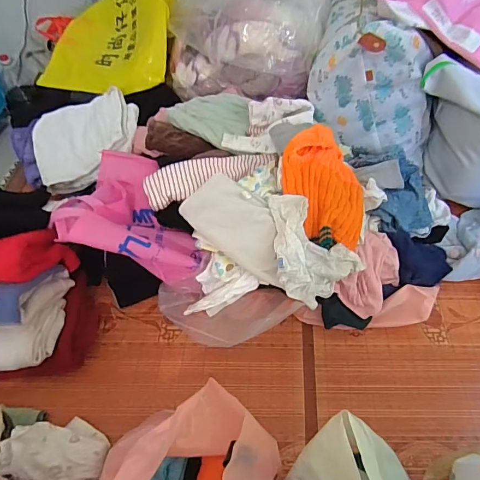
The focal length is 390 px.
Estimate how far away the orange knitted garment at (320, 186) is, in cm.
85.0
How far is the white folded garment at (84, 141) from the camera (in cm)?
108.8
